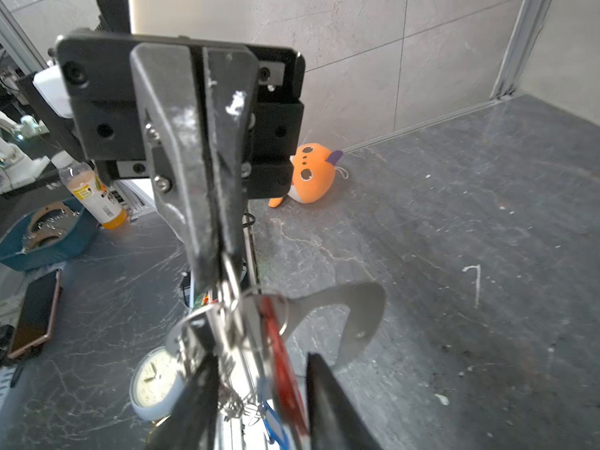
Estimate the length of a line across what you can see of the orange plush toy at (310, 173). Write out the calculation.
Actual size ≈ 11.5 cm
Edge pixels: (300, 202), (320, 145)
Size in pixels = √((320 - 300)² + (202 - 145)²) = 60 px
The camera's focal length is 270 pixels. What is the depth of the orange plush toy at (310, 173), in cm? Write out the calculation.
Depth = focal length × actual size / size in pixels = 270 × 11.5 / 60 = 51.8 cm
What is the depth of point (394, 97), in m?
0.684
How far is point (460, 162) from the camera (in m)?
0.546
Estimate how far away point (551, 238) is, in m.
0.403
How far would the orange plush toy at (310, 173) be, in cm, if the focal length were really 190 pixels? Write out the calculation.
Depth = focal length × actual size / size in pixels = 190 × 11.5 / 60 = 36.4 cm
